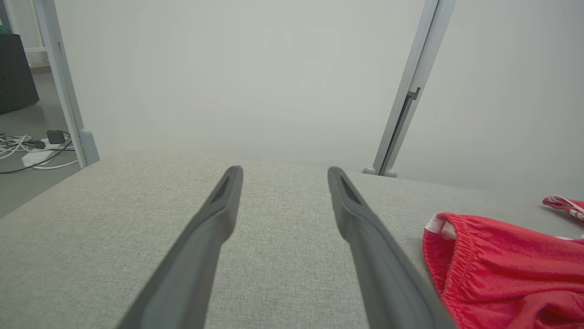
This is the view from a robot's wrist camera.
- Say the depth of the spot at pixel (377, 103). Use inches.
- 25 in.
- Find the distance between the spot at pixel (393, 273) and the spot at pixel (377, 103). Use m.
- 0.65 m.
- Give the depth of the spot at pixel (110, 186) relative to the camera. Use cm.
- 32 cm.
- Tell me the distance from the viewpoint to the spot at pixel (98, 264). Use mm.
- 206 mm.
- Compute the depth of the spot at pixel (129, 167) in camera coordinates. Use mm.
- 374 mm.
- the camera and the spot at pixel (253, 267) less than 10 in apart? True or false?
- True.
